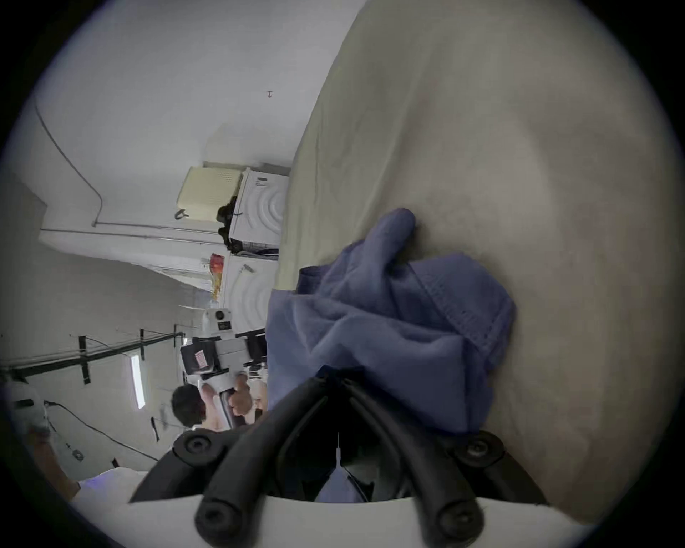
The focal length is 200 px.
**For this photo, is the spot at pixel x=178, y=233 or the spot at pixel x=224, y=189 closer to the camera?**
the spot at pixel x=224, y=189

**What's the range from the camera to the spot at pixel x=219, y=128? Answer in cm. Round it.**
94 cm

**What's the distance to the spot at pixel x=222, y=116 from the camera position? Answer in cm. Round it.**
85 cm

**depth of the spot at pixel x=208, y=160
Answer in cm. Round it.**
123 cm

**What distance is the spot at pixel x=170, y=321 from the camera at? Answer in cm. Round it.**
472 cm

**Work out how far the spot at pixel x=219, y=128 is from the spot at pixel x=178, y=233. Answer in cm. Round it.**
134 cm

